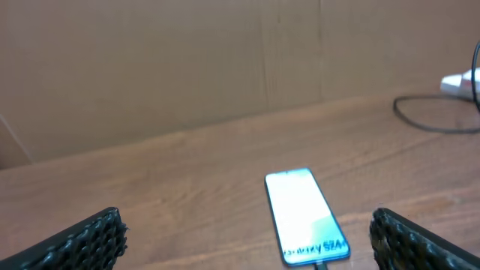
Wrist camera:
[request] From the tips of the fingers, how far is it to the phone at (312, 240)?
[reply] About 22.5 centimeters.
